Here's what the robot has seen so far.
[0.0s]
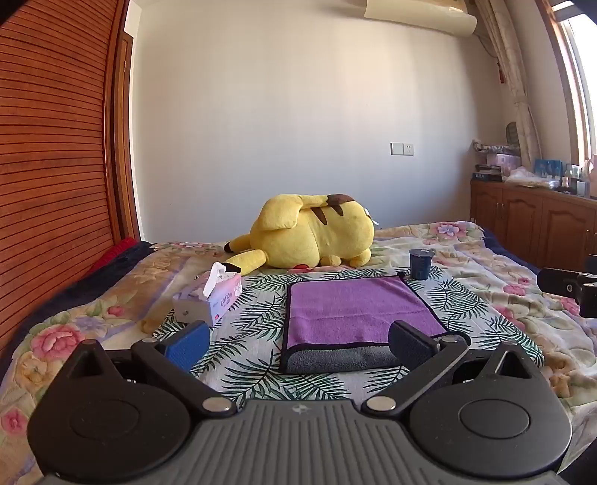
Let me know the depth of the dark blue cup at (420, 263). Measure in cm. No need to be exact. Around 63 cm.
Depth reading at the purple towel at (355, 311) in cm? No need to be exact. 51 cm or so.
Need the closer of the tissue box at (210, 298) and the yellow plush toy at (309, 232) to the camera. Pretty sure it's the tissue box.
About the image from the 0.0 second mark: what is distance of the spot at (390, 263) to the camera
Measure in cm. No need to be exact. Somewhere near 82 cm.
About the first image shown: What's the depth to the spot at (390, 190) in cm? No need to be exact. Maybe 178 cm.
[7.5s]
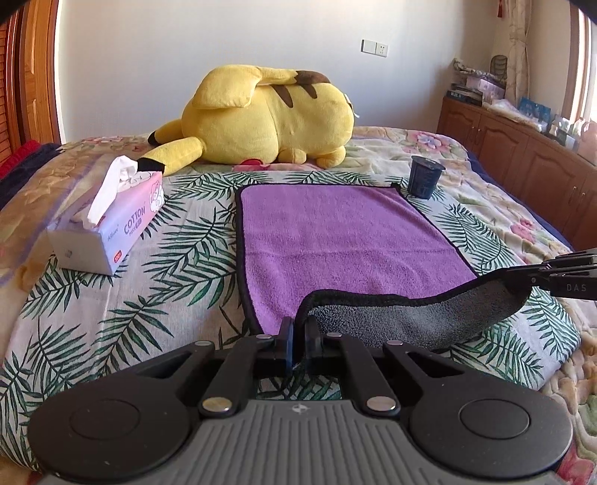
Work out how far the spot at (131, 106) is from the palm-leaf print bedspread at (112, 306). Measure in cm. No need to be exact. I'd say 152 cm.
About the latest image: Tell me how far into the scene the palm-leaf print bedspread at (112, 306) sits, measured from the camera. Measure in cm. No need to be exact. Looks like 21 cm.
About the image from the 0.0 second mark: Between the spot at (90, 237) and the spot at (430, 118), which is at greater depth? The spot at (430, 118) is further away.
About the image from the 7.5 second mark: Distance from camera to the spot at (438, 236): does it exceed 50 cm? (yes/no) no
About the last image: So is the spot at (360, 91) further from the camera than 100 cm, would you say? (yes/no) yes
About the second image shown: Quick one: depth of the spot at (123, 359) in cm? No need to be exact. Roughly 16 cm from the viewpoint.
